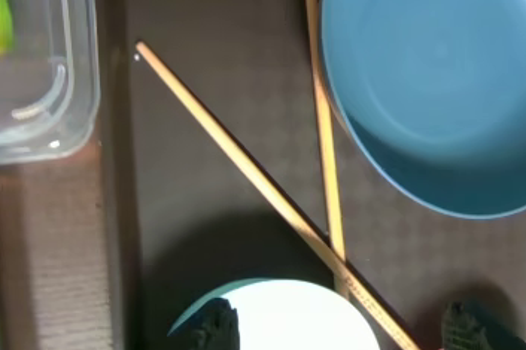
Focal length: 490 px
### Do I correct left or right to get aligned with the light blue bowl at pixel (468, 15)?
right

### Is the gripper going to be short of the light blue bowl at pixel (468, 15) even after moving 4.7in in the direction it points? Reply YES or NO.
YES

